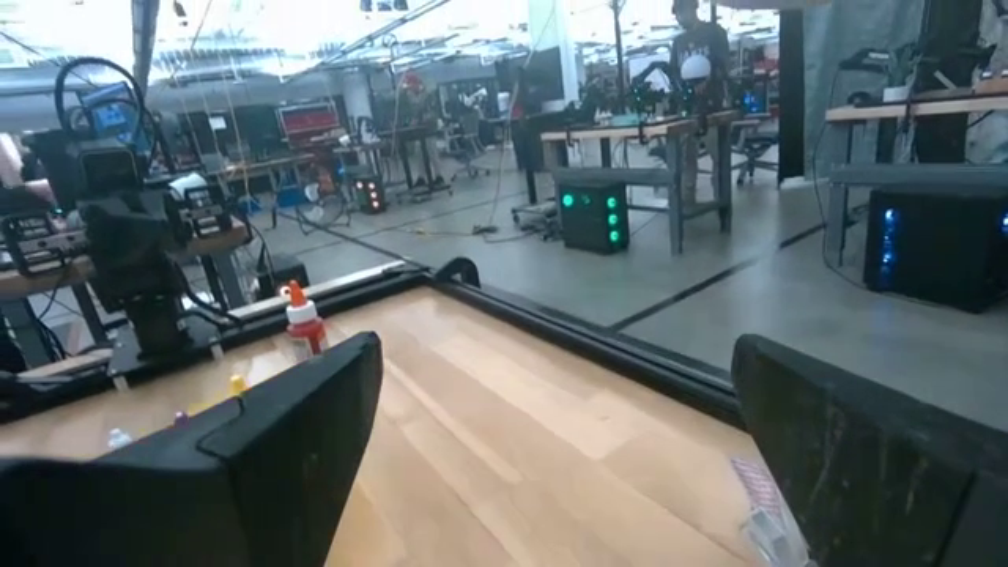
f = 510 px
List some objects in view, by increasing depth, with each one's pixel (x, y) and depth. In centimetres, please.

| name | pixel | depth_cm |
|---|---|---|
| wooden workbench | [492, 443] | 40.0 |
| white bottle cap | [304, 314] | 50.8 |
| red glue bottle | [306, 329] | 50.9 |
| black computer tower | [945, 246] | 212.3 |
| wooden workbench | [655, 128] | 261.7 |
| black computer tower | [594, 218] | 335.5 |
| computer monitor | [259, 125] | 433.4 |
| office chair | [753, 142] | 446.0 |
| black computer tower | [369, 194] | 487.8 |
| office chair | [465, 145] | 510.4 |

